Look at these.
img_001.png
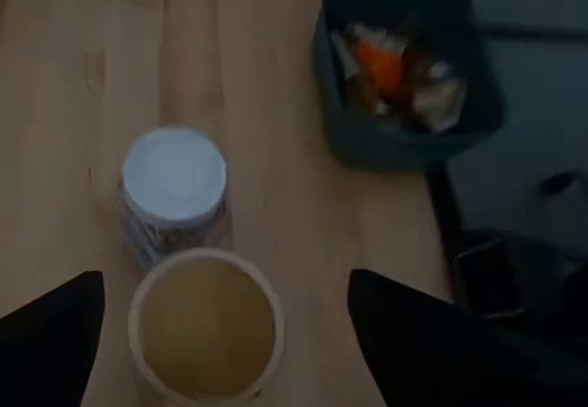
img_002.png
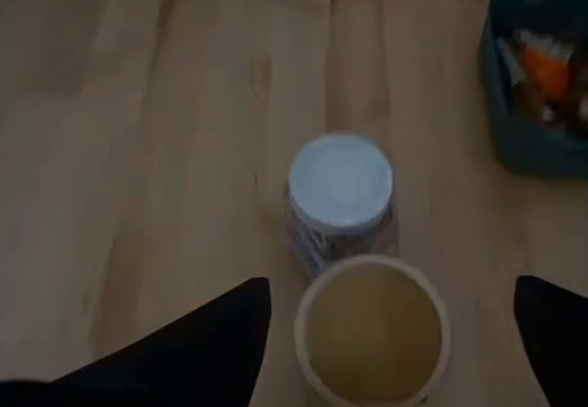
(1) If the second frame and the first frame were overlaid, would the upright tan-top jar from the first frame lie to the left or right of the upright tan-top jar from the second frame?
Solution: Left
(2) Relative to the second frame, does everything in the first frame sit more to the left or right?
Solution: Left
